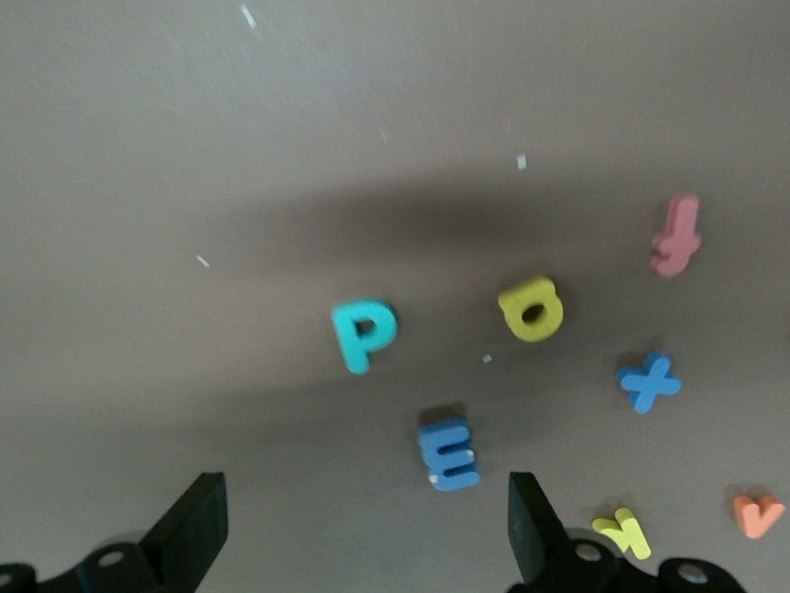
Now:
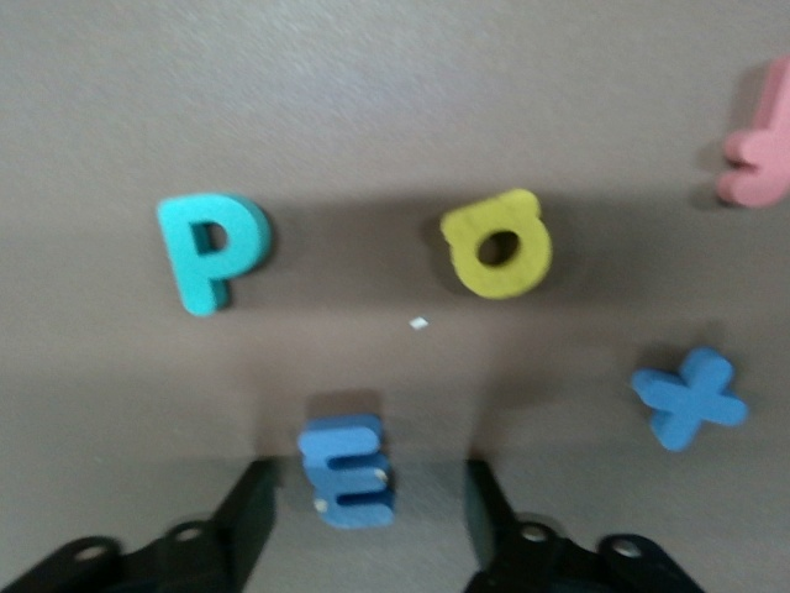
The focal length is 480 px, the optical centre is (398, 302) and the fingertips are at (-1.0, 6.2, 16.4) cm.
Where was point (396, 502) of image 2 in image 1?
[478, 469]
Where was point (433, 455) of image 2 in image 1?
[500, 436]
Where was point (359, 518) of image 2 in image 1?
[458, 482]
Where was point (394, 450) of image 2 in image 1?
[476, 436]
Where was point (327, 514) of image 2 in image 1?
[438, 483]
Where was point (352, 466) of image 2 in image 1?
[452, 450]
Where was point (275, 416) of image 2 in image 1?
[403, 425]
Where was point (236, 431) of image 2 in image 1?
[378, 438]
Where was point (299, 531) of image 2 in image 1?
[418, 498]
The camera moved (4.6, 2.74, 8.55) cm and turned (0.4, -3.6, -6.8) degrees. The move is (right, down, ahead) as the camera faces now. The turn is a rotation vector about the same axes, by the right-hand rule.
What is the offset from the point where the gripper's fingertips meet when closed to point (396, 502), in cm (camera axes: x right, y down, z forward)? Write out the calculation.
Same point in image 1: (478, 469)
Lens distortion: small
With the camera's turn undone = (478, 469) rotated by (-0.4, 3.6, 6.8) degrees = (489, 485)
Disparity in x = 489 - 396 = 93 px
Pixels from centre = 489 - 398 = 91 px
Depth = (focal length × move right - pixels from centre × move ahead) / disparity = (480 × 4.6 - 91 × 8.55) / 93 = (2208 - 778.05) / 93 = 1429.95 / 93 = 15.4 cm
Right of the camera = (x - centre x) × depth / focal length = (396 - 398) × 15.4 / 480 = -0.1 cm
Down from the camera = (y - centre y) × depth / focal length = (502 - 302) × 15.4 / 480 = 6.4 cm
Offset = (right, down, depth) - fingertips = (-0.1, 6.4, 15.4) - (-1.0, 6.2, 16.4) = (0.9, 0.2, -1.0) cm
Would the fingertips close on that exact spot? yes
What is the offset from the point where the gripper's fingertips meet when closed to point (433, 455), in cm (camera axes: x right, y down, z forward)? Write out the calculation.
Same point in image 1: (500, 436)
Lens distortion: small
With the camera's turn undone = (500, 436) rotated by (-0.4, 3.6, 6.8) degrees = (515, 455)
Disparity in x = 515 - 433 = 82 px
Pixels from centre = 515 - 398 = 117 px
Depth = (focal length × move right - pixels from centre × move ahead) / disparity = (480 × 4.6 - 117 × 8.55) / 82 = (2208 - 1000.35) / 82 = 1207.65 / 82 = 14.7 cm
Right of the camera = (x - centre x) × depth / focal length = (433 - 398) × 14.7 / 480 = 1.1 cm
Down from the camera = (y - centre y) × depth / focal length = (455 - 302) × 14.7 / 480 = 4.7 cm
Offset = (right, down, depth) - fingertips = (1.1, 4.7, 14.7) - (-1.0, 6.2, 16.4) = (2.1, -1.5, -1.7) cm
Would the fingertips close on that exact spot? maybe
